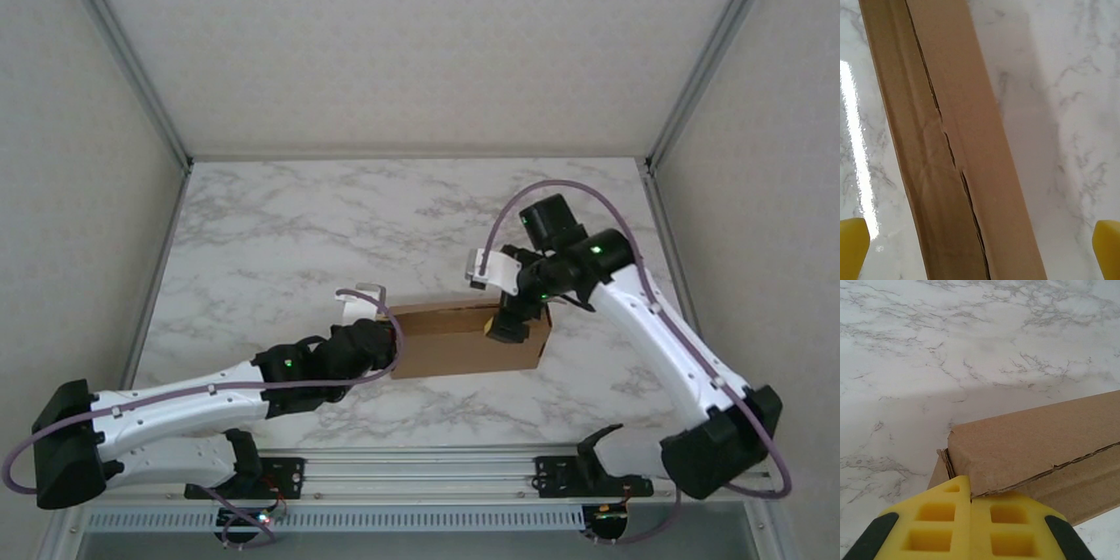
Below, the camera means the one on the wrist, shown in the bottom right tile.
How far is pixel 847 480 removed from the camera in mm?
226

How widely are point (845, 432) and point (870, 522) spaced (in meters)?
0.099

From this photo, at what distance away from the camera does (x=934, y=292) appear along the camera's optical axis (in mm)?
380

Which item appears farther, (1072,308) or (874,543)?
(1072,308)

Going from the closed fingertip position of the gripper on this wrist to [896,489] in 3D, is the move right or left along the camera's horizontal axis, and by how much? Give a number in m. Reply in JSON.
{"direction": "left", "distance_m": 0.085}

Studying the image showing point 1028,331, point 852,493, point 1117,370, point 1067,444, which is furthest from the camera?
point 1117,370

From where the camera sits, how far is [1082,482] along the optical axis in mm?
118

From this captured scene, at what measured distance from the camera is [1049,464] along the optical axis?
9.2 centimetres

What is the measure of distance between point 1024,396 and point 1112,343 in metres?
0.268

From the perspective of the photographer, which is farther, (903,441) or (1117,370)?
(1117,370)

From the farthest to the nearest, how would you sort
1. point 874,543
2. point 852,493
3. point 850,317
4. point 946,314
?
point 946,314, point 850,317, point 852,493, point 874,543

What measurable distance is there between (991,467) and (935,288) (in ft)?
1.289

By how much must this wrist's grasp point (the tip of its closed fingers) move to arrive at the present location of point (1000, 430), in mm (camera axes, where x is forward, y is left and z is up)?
(18, -13, 24)

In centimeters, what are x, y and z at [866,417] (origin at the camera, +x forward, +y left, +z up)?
(25.8, 13.1, 0.2)

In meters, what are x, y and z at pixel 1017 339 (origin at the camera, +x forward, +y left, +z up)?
(0.390, -0.065, 0.138)

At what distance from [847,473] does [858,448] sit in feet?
0.092

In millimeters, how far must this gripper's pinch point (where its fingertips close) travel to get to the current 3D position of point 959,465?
13

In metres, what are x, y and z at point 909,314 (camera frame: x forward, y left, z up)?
(0.343, 0.109, 0.161)

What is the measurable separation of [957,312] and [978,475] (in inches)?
13.92

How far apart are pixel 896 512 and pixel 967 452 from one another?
0.039 m

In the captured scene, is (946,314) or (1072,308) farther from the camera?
(1072,308)

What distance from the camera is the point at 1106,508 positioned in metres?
0.117

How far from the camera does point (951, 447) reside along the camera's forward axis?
110 mm

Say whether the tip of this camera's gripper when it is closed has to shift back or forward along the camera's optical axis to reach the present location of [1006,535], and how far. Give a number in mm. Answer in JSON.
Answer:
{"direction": "back", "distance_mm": 37}

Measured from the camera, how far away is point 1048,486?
0.113 metres

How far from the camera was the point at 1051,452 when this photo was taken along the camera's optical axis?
0.100 meters

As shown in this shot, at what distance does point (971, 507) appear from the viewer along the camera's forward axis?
0.223ft
